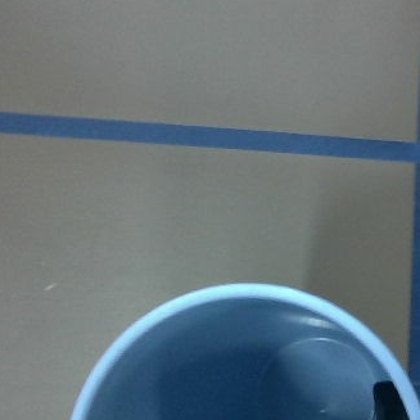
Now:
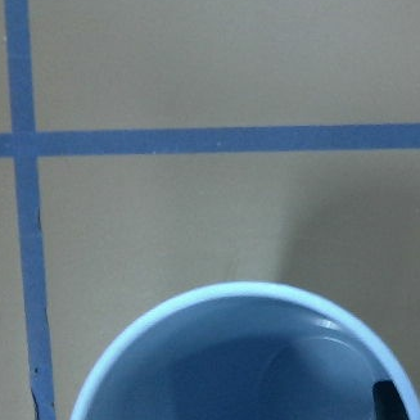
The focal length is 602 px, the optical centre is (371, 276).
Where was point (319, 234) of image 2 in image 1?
[177, 215]
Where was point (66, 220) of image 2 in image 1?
out of view
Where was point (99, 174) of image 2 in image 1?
out of view
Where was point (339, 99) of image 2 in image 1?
[200, 108]
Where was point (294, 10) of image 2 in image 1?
[168, 34]
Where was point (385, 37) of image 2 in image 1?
[240, 63]
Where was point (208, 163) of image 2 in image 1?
[88, 150]
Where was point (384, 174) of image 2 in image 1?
[233, 170]
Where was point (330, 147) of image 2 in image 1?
[190, 145]
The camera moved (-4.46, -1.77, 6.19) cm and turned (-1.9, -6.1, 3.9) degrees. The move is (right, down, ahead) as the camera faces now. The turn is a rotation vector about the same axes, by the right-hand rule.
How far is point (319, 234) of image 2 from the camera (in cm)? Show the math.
Same point in image 1: (177, 215)
Lens distortion: small
With the camera's turn undone = (177, 215) rotated by (1.9, 6.1, -3.9) degrees = (241, 208)
Parallax in x = 241 − 319 = -78 px
Pixels from centre = 241 − 371 = -130 px
Depth = (focal length × move right − pixels from centre × move ahead) ÷ parallax = (602 × (-4.46) − (-130) × 6.19) ÷ (-78) = (-2684.92 − (-804.7)) ÷ (-78) = -1880.22 ÷ (-78) = 24.1 cm
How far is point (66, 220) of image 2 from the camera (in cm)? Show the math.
Same point in image 1: out of view, so can't triangulate
Depth ≈ 24.5 cm
